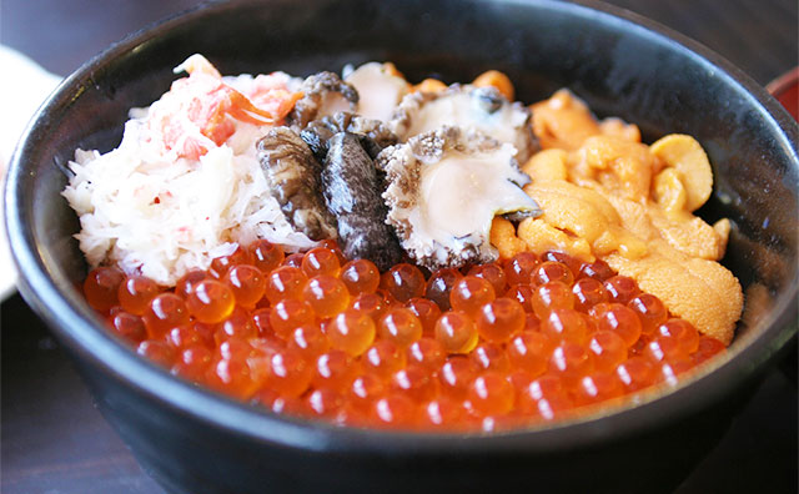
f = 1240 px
From the camera's viewpoint, the farther of the orange salmon roe cluster located at [403, 336] and pixel [277, 15] is pixel [277, 15].
Looking at pixel [362, 182] and pixel [234, 369], the camera sits closer to pixel [234, 369].
The 3D distance between the orange salmon roe cluster located at [403, 336] and the grilled abalone slice located at [451, 195] comes to 3.9 cm.
Looking through the camera, the grilled abalone slice located at [451, 195] is about 22.6 cm away.
The estimated distance from pixel [362, 182] to pixel [722, 154] is 7.2 cm.
A straight line from pixel [234, 369] to pixel [277, 15] would be 9.4 cm long.
Pixel [722, 154] sits 23.7 cm from the camera.
